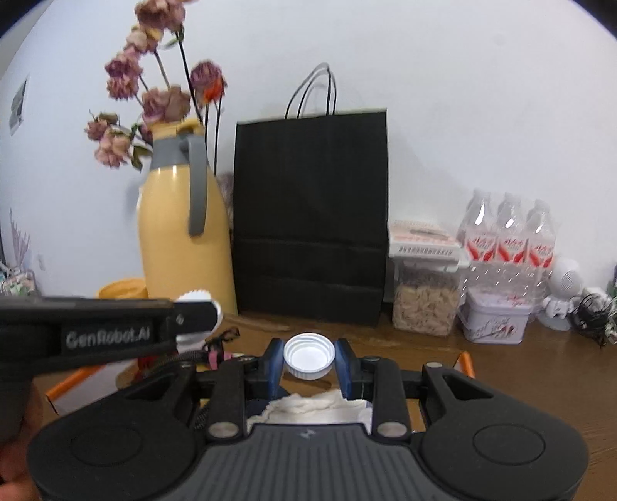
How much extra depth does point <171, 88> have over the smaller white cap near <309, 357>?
Roughly 7.6in farther from the camera.
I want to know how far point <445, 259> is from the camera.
13.6in from the camera.
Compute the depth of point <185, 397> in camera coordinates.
Depth: 2.9in.
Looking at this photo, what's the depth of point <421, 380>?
I'd estimate 3.4in.
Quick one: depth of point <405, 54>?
Looks like 15.2in.
